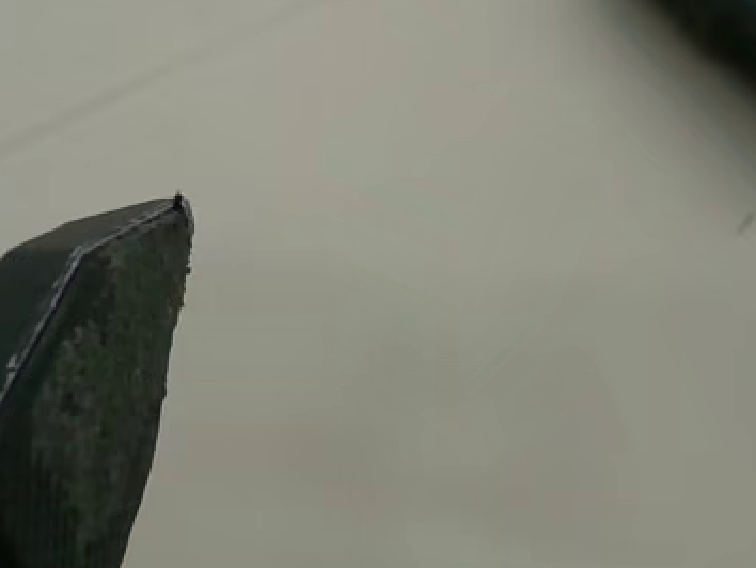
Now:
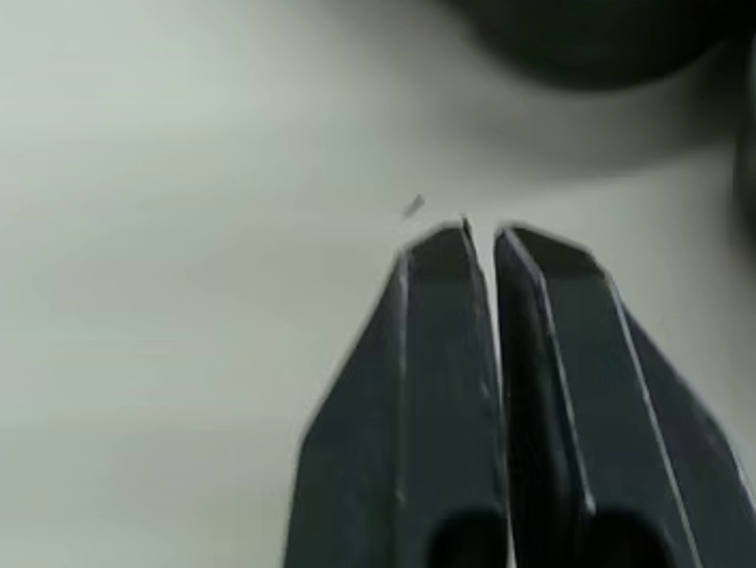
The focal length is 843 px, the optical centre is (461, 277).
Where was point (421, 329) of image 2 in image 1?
on the gripper
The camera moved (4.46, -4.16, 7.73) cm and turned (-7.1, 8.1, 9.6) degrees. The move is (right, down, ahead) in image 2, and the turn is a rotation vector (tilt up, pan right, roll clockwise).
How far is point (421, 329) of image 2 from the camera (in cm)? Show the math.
Same point in image 1: it moves with the camera, so can't triangulate
Estimated depth ≈ 7.0 cm
